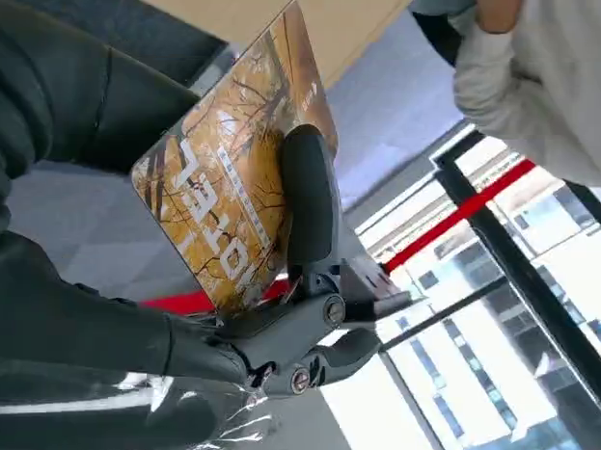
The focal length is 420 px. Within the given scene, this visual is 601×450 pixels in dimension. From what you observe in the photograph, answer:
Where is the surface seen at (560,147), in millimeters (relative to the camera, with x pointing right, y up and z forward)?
(497, 148, 793)

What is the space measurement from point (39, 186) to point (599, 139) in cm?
173.4

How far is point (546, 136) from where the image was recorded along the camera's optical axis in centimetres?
79.8

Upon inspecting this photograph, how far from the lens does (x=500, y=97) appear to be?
0.799 metres

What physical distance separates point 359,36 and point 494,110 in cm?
41.4

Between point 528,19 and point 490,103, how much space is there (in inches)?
5.92

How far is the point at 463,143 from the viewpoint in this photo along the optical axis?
350.2cm

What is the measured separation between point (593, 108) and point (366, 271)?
0.681 meters

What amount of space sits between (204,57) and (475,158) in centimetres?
280.1

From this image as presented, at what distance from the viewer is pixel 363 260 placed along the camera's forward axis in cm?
128.0

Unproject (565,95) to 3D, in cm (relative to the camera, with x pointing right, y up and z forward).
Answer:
(47.5, 23.2, 74.3)

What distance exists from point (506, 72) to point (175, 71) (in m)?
1.081

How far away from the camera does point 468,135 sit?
3478 millimetres

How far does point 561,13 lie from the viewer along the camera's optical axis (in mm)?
705

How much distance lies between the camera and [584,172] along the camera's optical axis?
0.799 metres

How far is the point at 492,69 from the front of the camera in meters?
0.753

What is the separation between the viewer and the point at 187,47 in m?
1.382

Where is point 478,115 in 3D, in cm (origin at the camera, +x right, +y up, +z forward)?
(35.6, 22.0, 83.1)
